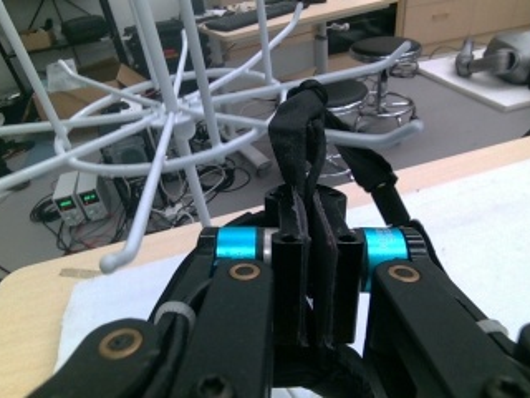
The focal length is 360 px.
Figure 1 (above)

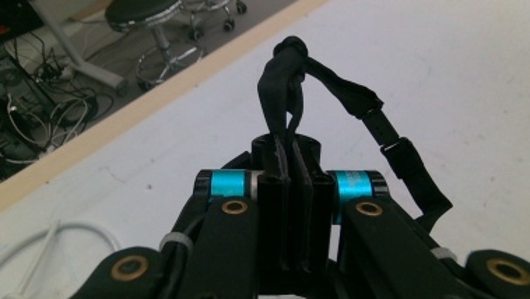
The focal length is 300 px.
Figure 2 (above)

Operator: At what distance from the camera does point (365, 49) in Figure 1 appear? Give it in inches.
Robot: It's roughly 64.6 in from the lens.
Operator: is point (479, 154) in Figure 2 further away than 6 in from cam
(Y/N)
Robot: Y
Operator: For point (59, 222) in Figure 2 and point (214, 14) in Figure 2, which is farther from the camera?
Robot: Farther: point (214, 14) in Figure 2
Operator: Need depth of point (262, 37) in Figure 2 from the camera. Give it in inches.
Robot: 18.5 in or so.
